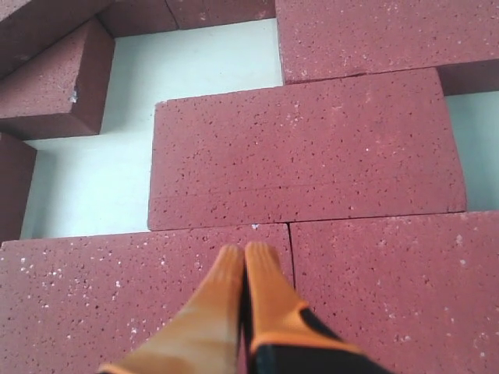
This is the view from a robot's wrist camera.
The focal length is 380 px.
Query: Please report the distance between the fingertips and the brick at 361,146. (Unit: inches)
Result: Approx. 7.9 inches
